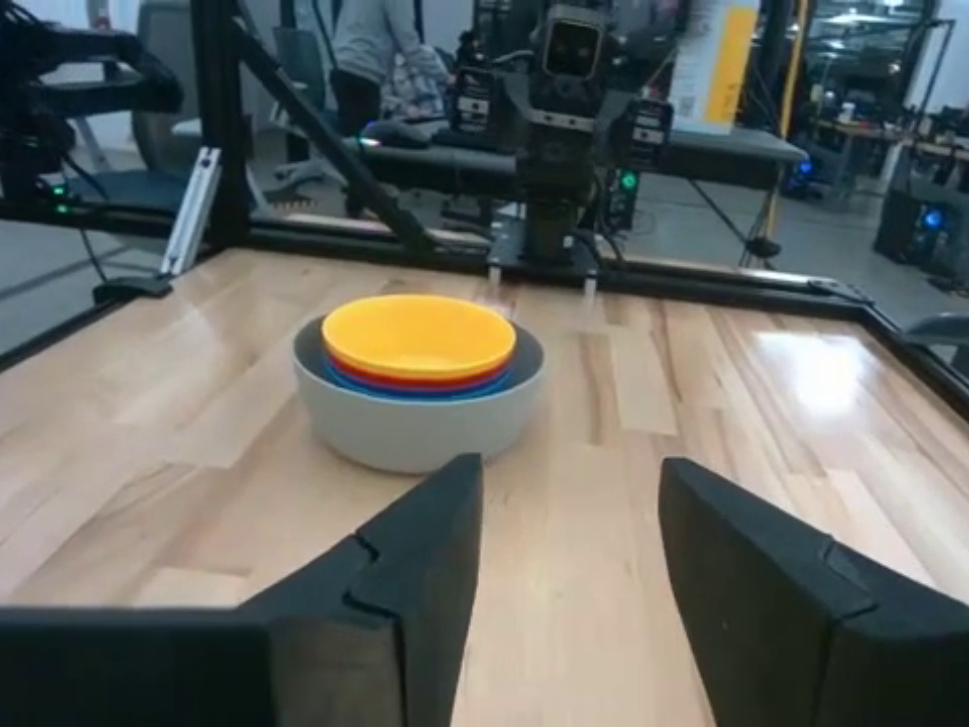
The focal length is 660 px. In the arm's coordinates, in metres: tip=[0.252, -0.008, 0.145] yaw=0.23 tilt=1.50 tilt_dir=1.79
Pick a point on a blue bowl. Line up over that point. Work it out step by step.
Blue bowl: pixel (352, 384)
Spot straight below the gripper: below the picture
Gap right in the picture ~ -0.095 m
Gap up in the picture ~ 0.236 m
Picture right, in the arm's axes = (cos(yaw), sin(yaw)) = (cos(0.23), sin(0.23)) = (0.974, 0.228)
Picture up, in the arm's axes = (-sin(yaw), cos(yaw)) = (-0.228, 0.974)
Move = gap right * picture right + gap up * picture up = -0.095 * (0.974, 0.228) + 0.236 * (-0.228, 0.974) = (-0.146, 0.208) m
New position = tip + move = (0.252, -0.008) + (-0.146, 0.208) = (0.106, 0.200) m
Distance to move = sqrt((-0.146)**2 + 0.208**2) = 0.254 m
Lined up to begin with (within 0.02 m)? 0.254 >= 0.02, so no
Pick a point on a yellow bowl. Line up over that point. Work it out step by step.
Yellow bowl: pixel (404, 336)
Spot straight below the gripper: below the picture
Gap right in the picture ~ -0.078 m
Gap up in the picture ~ 0.314 m
Picture right, in the arm's axes = (cos(yaw), sin(yaw)) = (cos(0.23), sin(0.23)) = (0.974, 0.228)
Picture up, in the arm's axes = (-sin(yaw), cos(yaw)) = (-0.228, 0.974)
Move = gap right * picture right + gap up * picture up = -0.078 * (0.974, 0.228) + 0.314 * (-0.228, 0.974) = (-0.148, 0.288) m
New position = tip + move = (0.252, -0.008) + (-0.148, 0.288) = (0.104, 0.280) m
Distance to move = sqrt((-0.148)**2 + 0.288**2) = 0.324 m
Lined up to begin with (within 0.02 m)? 0.324 >= 0.02, so no
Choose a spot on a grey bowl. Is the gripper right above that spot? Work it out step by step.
Grey bowl: pixel (400, 435)
Spot straight below the gripper: below the picture
Gap right in the picture ~ -0.064 m
Gap up in the picture ~ 0.220 m
Picture right, in the arm's axes = (cos(yaw), sin(yaw)) = (cos(0.23), sin(0.23)) = (0.974, 0.228)
Picture up, in the arm's axes = (-sin(yaw), cos(yaw)) = (-0.228, 0.974)
Move = gap right * picture right + gap up * picture up = -0.064 * (0.974, 0.228) + 0.220 * (-0.228, 0.974) = (-0.112, 0.200) m
New position = tip + move = (0.252, -0.008) + (-0.112, 0.200) = (0.140, 0.192) m
Distance to move = sqrt((-0.112)**2 + 0.200**2) = 0.229 m
Lined up (within 0.02 m)? 0.229 >= 0.02, so no
